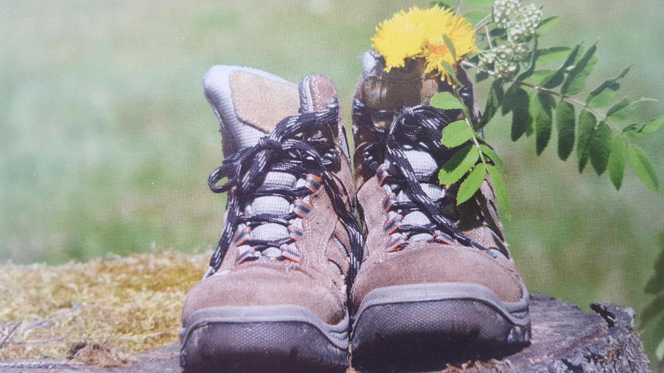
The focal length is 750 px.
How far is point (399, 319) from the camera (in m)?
0.42
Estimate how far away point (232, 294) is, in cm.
43.0
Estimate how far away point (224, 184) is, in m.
0.53
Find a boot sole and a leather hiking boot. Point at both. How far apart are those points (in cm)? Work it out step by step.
Boot sole: at (436, 326), depth ≈ 41.0 cm
Leather hiking boot: at (425, 231), depth ≈ 48.4 cm
Difference across the image ≈ 4.8 cm
Depth difference = 48.4 - 41.0 = 7.4 cm
Total distance = sqrt(difference across the image^2 + depth difference^2) = sqrt(4.8^2 + 7.4^2) = 8.8 cm
